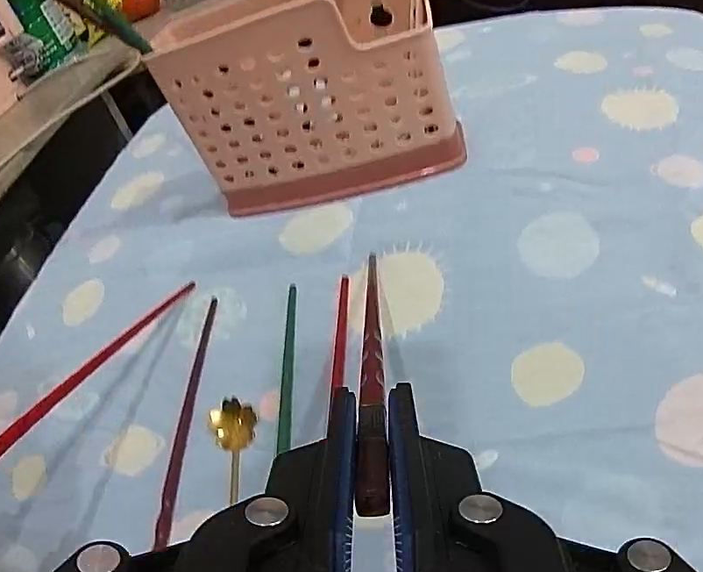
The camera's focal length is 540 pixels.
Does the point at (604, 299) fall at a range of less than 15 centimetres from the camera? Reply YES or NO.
NO.
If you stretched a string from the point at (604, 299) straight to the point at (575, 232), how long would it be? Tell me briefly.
Estimated: 5.2 centimetres.
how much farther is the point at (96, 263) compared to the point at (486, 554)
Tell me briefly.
Roughly 37.0 centimetres farther from the camera.
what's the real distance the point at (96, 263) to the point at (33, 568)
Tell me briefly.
26.7 centimetres or so.
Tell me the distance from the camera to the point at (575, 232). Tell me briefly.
Depth: 29.3 centimetres.
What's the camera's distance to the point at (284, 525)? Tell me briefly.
Depth: 7.3 centimetres.
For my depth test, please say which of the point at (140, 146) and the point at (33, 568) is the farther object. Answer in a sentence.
The point at (140, 146) is deeper.
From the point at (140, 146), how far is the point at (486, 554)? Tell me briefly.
approx 61.0 centimetres
